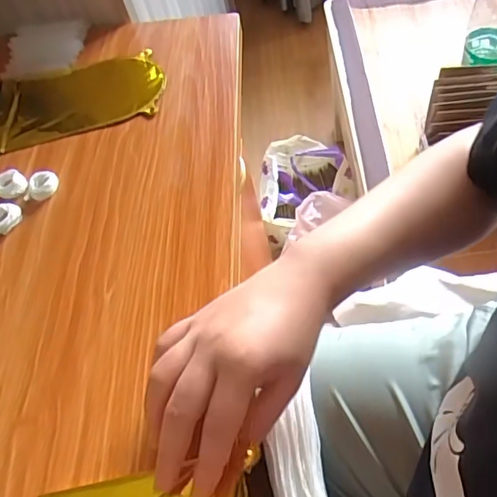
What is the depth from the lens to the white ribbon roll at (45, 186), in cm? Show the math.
Edge pixels: (28, 186), (59, 186)
True size across the view ≈ 2.9 cm
Size in pixels = 59 - 28 = 31 px
Focal length ≈ 510 px
Depth = focal length × true size / size in pixels = 510 × 2.9 / 31 = 47.7 cm
